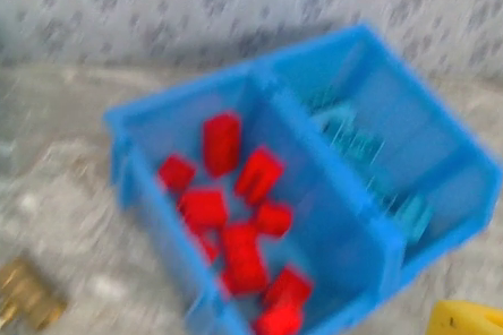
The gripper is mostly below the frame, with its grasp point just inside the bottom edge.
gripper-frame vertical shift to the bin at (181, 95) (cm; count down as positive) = 4
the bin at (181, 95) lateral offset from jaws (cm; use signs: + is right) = -2
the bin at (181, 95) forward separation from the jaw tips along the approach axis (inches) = 12
